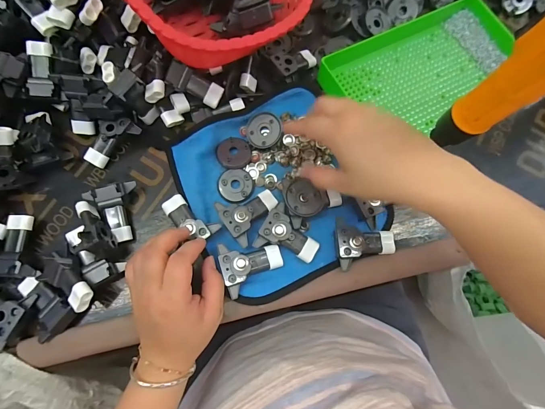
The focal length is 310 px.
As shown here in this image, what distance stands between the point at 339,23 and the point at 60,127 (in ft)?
1.259

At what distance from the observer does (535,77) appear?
19.0 centimetres

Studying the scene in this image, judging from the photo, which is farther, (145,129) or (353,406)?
(145,129)

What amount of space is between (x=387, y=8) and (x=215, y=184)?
0.341m

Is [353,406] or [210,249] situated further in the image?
[210,249]

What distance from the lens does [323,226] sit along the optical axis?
0.349 meters

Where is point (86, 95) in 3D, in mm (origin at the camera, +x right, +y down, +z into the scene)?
(-208, -121, 331)

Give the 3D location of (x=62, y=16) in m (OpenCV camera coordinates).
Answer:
(-0.222, -0.198, 0.313)

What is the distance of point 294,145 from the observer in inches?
14.32

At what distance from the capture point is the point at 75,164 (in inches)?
13.84

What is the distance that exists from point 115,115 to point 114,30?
97mm

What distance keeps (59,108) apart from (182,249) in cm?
25.8

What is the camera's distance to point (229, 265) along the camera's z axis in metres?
0.309

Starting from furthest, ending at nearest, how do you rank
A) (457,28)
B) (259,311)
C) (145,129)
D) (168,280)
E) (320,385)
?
(457,28)
(145,129)
(259,311)
(320,385)
(168,280)

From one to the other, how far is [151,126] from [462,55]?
408 mm

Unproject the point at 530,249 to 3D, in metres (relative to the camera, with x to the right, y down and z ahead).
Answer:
(0.188, 0.033, 0.233)

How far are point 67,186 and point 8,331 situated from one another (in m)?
0.159

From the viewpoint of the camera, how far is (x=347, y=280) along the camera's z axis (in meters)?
0.333

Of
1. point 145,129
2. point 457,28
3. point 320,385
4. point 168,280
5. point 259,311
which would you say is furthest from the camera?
point 457,28

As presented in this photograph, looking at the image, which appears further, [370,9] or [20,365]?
[370,9]

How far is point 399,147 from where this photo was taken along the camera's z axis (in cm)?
23.7

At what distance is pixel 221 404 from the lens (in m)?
0.305

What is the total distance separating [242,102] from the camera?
1.189 feet
